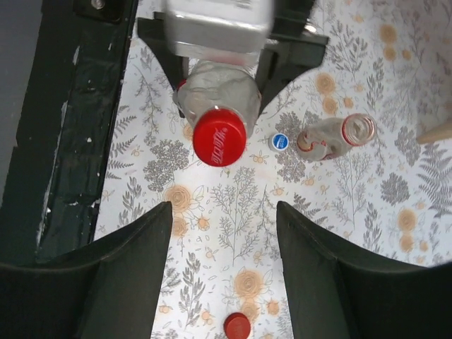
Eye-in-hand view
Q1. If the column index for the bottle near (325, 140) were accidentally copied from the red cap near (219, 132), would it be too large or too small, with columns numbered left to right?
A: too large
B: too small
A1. B

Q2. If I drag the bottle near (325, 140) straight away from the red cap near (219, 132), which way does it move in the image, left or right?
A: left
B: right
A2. B

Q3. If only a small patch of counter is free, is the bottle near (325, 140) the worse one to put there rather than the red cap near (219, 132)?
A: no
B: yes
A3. B

